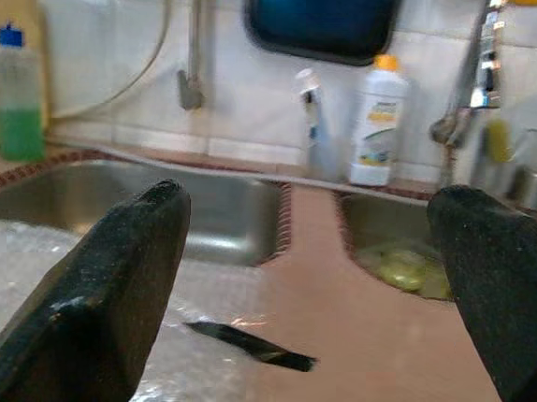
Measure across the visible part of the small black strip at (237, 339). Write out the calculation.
Physical size: about 9.1 cm
Edge pixels: (190, 321), (311, 369)
Size in pixels = sqrt((311 - 190)^2 + (369 - 321)^2) = 130 px
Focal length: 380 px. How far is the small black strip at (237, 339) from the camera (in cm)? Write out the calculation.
Distance from the camera = focal length * physical size / size in pixels = 380 * 9.1 / 130 = 26.6 cm
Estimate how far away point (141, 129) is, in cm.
73.8
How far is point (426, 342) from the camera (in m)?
0.296
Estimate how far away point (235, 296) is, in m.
0.303
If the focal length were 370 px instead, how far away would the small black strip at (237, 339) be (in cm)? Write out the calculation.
Distance from the camera = focal length * physical size / size in pixels = 370 * 9.1 / 130 = 25.9 cm
